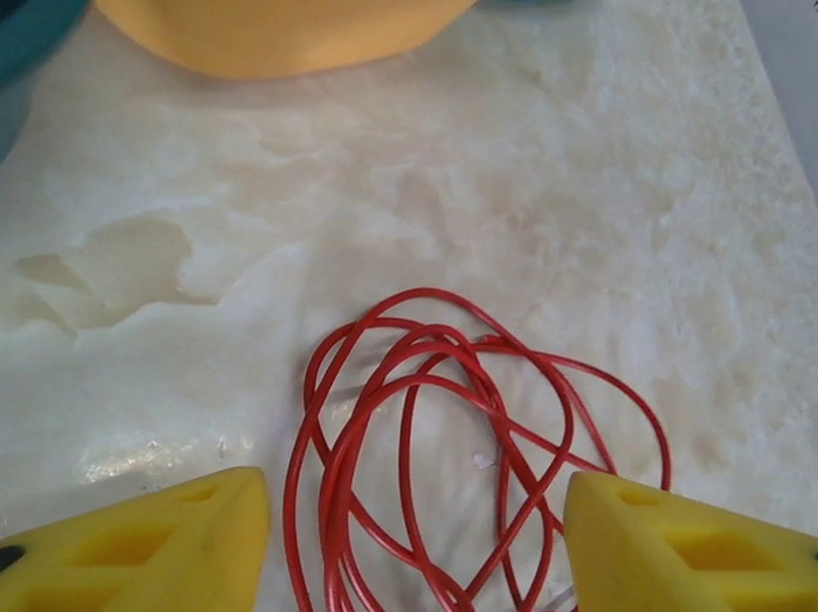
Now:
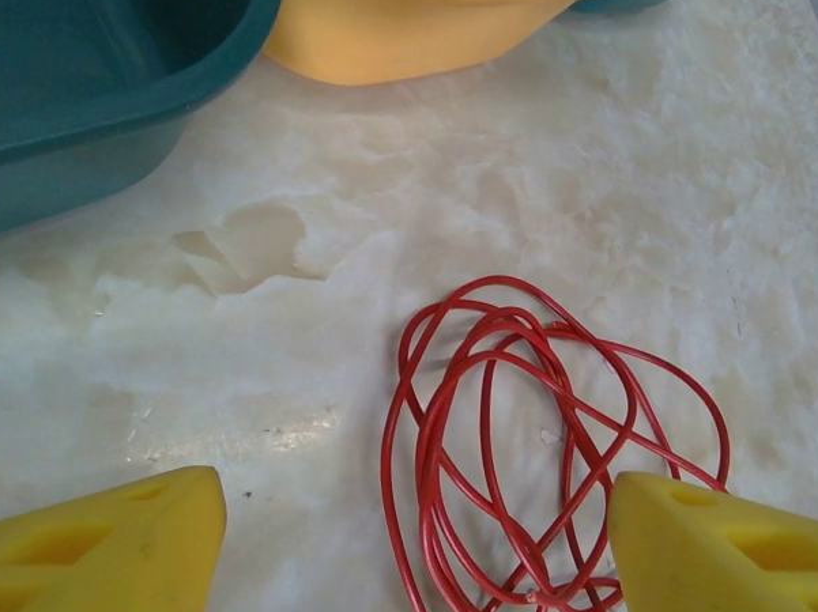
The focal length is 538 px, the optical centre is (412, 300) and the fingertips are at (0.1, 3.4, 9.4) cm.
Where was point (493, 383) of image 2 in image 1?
[415, 411]
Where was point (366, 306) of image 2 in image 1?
[268, 332]
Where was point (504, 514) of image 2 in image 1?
[425, 562]
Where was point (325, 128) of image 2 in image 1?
[216, 128]
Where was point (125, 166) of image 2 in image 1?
out of view
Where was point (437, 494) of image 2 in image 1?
[345, 544]
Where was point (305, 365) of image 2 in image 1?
[192, 405]
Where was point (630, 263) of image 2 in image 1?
[567, 266]
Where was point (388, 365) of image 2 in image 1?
[293, 398]
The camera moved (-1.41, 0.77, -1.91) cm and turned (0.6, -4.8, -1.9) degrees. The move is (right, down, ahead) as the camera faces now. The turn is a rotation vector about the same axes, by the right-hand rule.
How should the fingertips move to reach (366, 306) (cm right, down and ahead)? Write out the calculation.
Same point in image 1: (268, 332)
Lens distortion: small
Corrected for the turn = (268, 332) rotated by (-0.6, 4.8, 1.9) degrees = (314, 333)
Parallax in x = 314 - 366 = -52 px
Pixels from centre = 314 - 412 = -98 px
Depth = (focal length * move right - pixels from centre * move ahead) / parallax = (538 * (-1.41) - (-98) * (-1.91)) / (-52) = (-758.58 - 187.18) / (-52) = -945.76 / (-52) = 18.2 cm
Right of the camera = (x - centre x) * depth / focal length = (366 - 412) * 18.2 / 538 = -1.6 cm
Down from the camera = (y - centre y) * depth / focal length = (306 - 300) * 18.2 / 538 = 0.2 cm
Offset = (right, down, depth) - fingertips = (-1.6, 0.2, 18.2) - (0.1, 3.4, 9.4) = (-1.7, -3.2, 8.8) cm
Between the fingers? no
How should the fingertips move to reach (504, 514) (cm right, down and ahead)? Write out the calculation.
Same point in image 1: (425, 562)
Lens distortion: small
Corrected for the turn = (425, 562) rotated by (-0.6, 4.8, 1.9) degrees = (462, 571)
Parallax in y = 571 - 514 = 57 px
Pixels from centre = 571 - 300 = 271 px
Depth = (focal length * move down - pixels from centre * move ahead) / parallax = (538 * 0.77 - 271 * (-1.91)) / 57 = (414.26 - (-517.61)) / 57 = 931.87 / 57 = 16.3 cm
Right of the camera = (x - centre x) * depth / focal length = (504 - 412) * 16.3 / 538 = 2.8 cm
Down from the camera = (y - centre y) * depth / focal length = (514 - 300) * 16.3 / 538 = 6.5 cm
Offset = (right, down, depth) - fingertips = (2.8, 6.5, 16.3) - (0.1, 3.4, 9.4) = (2.7, 3.1, 6.9) cm
Between the fingers? no
